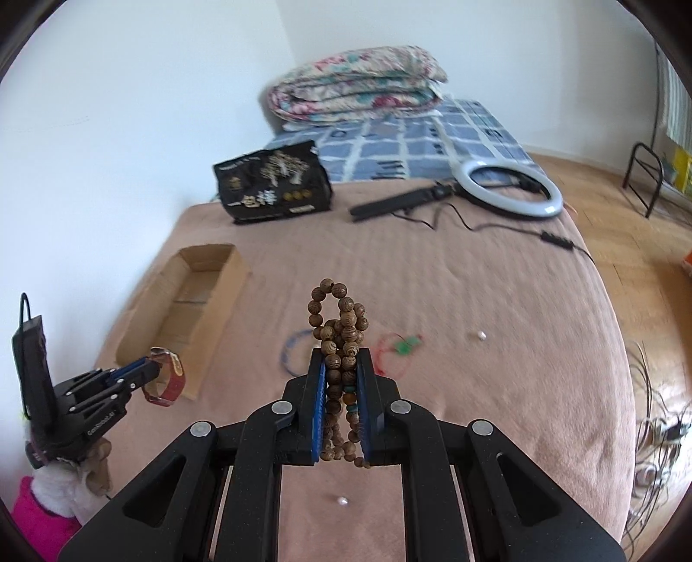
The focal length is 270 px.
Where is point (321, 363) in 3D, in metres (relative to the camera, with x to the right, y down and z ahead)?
(-0.008, 0.031, 0.105)

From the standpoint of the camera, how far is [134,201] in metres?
0.495

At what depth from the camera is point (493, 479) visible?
0.136 ft

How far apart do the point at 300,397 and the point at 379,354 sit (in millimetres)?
237

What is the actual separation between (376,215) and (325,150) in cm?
45.4

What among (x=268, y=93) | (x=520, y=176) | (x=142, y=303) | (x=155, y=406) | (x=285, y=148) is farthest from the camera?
(x=268, y=93)

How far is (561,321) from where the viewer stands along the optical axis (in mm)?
265

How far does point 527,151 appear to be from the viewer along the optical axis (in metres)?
1.181

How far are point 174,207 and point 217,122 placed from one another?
0.360 metres

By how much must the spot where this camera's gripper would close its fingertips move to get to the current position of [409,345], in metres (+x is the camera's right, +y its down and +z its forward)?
(0.081, 0.033, 0.176)

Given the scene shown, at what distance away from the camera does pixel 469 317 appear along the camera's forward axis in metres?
0.310

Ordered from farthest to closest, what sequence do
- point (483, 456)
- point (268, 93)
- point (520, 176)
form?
1. point (268, 93)
2. point (520, 176)
3. point (483, 456)

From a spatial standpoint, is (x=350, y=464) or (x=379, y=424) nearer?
(x=379, y=424)

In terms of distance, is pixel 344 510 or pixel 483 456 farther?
pixel 344 510

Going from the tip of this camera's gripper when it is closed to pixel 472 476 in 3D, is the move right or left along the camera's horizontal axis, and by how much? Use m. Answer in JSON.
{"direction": "right", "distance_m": 0.032}

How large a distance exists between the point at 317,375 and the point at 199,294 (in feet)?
1.381

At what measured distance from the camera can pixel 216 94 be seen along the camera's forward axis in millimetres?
675

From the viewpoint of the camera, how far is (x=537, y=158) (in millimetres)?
1124

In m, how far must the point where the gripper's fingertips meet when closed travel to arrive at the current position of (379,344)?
0.194

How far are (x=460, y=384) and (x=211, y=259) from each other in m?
0.446

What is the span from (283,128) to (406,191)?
90.3cm

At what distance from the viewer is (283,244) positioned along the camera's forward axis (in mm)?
483

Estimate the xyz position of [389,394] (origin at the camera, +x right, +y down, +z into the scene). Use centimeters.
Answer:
(1.7, 3.6, 8.4)

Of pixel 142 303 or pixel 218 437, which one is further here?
pixel 142 303

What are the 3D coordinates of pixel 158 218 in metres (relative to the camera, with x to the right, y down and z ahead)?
(-0.491, -0.185, 0.578)

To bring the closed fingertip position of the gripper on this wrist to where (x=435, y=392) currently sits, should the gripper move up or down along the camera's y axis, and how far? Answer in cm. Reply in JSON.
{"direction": "down", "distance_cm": 7.8}

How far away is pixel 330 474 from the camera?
22.7 cm
